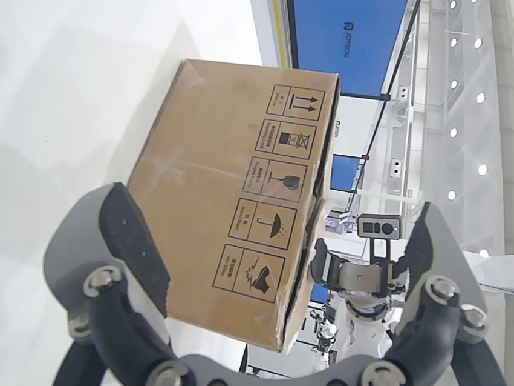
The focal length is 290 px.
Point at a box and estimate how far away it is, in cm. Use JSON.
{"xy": [230, 184], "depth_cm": 22.5}
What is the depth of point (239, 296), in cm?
19.8
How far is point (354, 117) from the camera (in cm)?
356.2
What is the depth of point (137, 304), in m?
0.079
